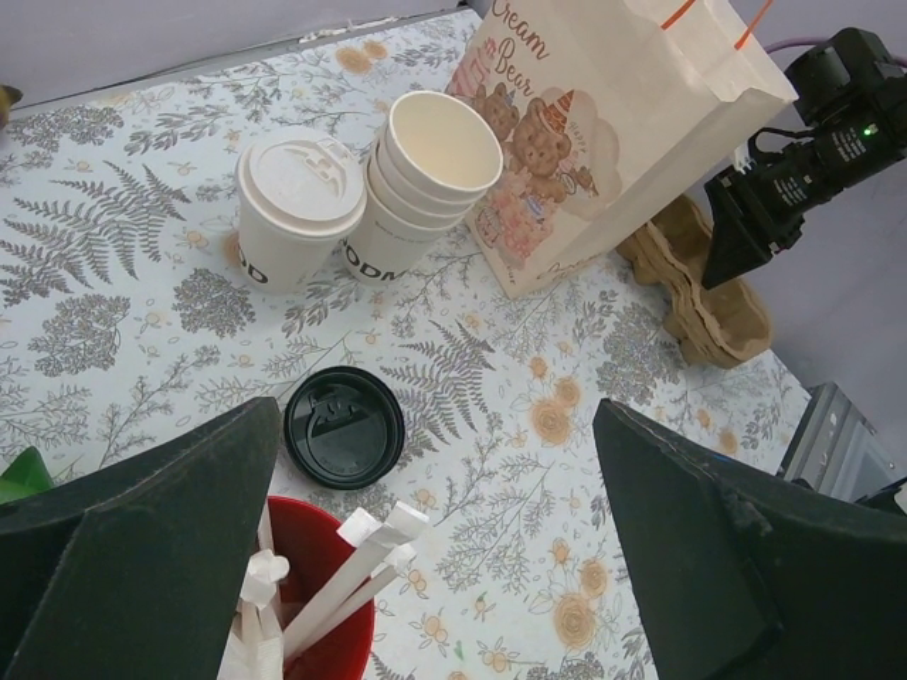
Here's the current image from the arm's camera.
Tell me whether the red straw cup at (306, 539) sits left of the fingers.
Yes.

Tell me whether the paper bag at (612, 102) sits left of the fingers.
No.

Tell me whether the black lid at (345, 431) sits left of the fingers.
Yes.

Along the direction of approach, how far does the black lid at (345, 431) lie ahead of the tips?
Roughly 137 millimetres.

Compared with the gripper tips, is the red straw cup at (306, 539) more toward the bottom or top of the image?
Bottom.

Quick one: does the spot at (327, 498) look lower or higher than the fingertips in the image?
Lower.

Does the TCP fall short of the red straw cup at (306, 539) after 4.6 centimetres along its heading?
No.

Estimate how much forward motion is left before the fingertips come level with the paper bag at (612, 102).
Roughly 314 millimetres.

